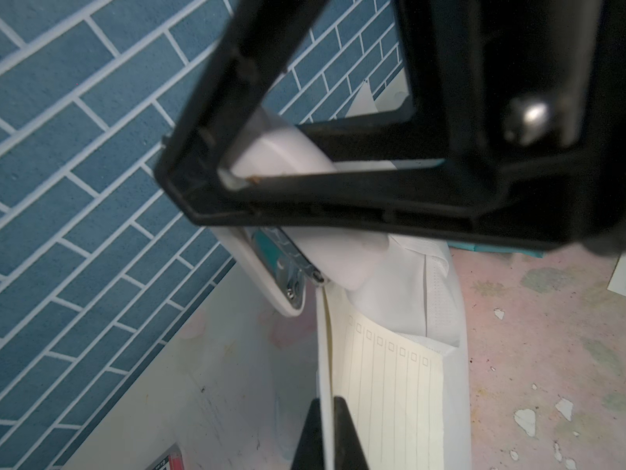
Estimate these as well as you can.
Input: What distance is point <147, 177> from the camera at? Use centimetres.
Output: ~37.5 centimetres
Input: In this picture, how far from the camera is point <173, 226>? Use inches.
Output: ~16.5 inches
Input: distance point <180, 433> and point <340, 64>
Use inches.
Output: ~25.8 inches
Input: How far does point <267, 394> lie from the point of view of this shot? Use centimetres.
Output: ~33.8 centimetres
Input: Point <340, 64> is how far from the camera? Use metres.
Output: ~0.554 metres
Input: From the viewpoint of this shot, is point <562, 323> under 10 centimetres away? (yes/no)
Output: no
